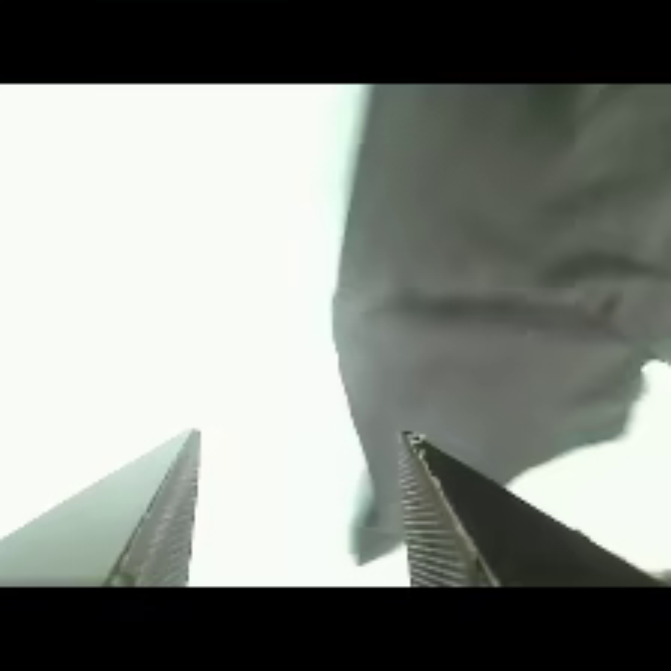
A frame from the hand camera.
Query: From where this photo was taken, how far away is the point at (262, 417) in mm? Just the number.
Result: 268
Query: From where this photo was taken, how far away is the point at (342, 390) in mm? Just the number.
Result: 280
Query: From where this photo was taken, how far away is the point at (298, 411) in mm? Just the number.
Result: 275
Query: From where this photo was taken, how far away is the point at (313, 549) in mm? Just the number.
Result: 355
